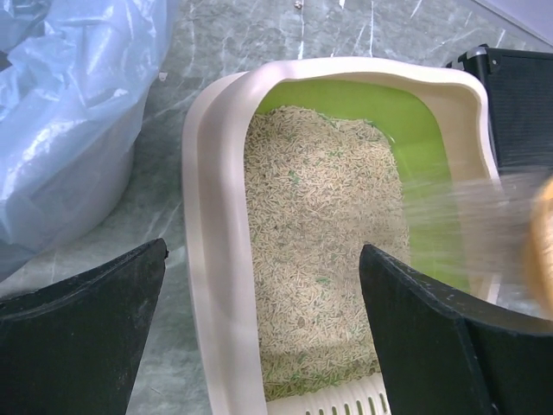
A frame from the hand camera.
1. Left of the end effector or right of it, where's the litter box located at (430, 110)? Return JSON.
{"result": "right"}
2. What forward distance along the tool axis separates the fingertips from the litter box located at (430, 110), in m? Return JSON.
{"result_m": 0.208}
